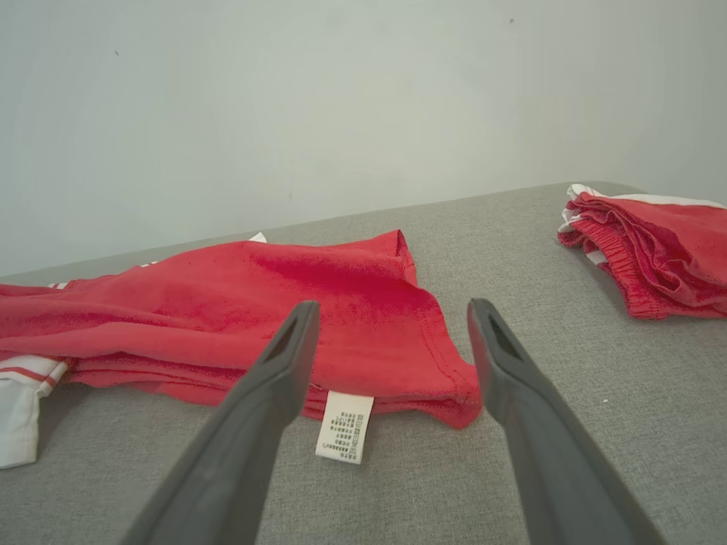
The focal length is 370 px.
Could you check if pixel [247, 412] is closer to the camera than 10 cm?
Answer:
Yes.
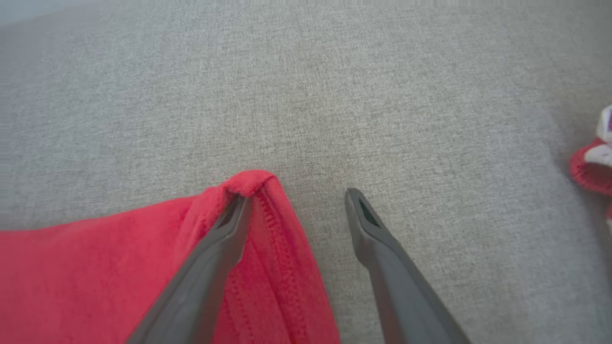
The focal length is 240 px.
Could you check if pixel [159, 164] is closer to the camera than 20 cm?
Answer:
Yes.
